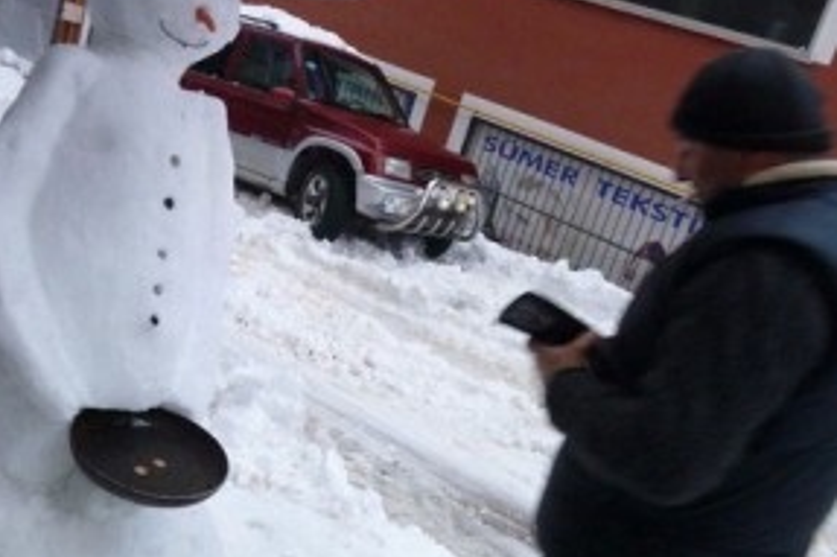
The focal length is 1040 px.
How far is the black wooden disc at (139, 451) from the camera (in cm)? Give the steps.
Edges: (71, 456), (227, 456)
Real size: about 34.3 cm
Apparent size = 227 - 71 = 156 px
Depth = focal length * real size / apparent size = 1040 * 34.3 / 156 = 228.7 cm
